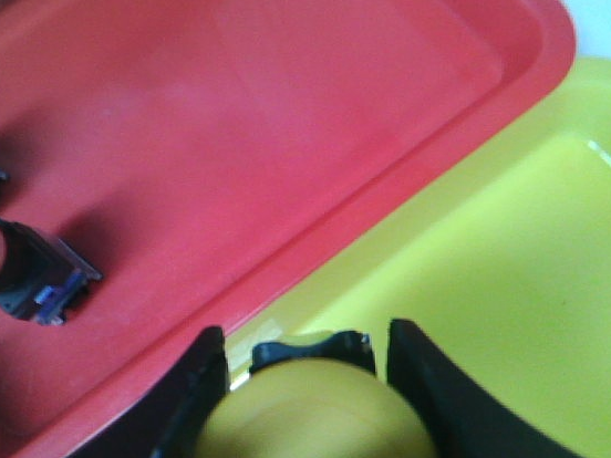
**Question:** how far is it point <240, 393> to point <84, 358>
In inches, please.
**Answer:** 8 inches

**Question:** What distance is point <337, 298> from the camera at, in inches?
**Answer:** 9 inches

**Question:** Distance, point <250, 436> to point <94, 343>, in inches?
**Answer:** 8 inches

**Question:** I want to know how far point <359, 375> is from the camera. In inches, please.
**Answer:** 3 inches

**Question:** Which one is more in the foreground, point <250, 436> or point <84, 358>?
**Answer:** point <250, 436>

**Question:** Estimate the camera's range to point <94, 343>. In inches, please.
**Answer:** 10 inches

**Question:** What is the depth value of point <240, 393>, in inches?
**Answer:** 3 inches

